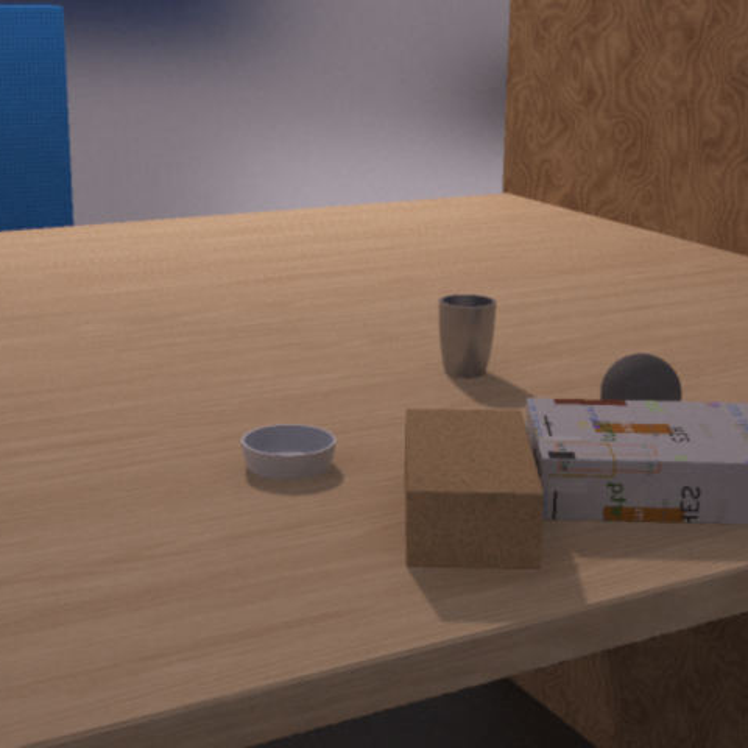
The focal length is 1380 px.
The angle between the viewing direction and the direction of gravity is 73 degrees.
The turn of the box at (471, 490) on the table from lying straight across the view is 89 degrees.
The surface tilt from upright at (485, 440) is 90 degrees.
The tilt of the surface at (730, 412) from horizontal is 0 degrees.
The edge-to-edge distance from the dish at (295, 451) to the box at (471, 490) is 1.8 in.
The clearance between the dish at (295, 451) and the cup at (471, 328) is 8.0 in.
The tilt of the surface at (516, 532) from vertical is 0 degrees.
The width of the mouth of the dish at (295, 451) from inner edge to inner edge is 2.3 in.
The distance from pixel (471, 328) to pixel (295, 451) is 8.9 in.
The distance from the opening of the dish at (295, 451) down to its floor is 0.5 in.
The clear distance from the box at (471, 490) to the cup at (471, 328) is 8.3 in.
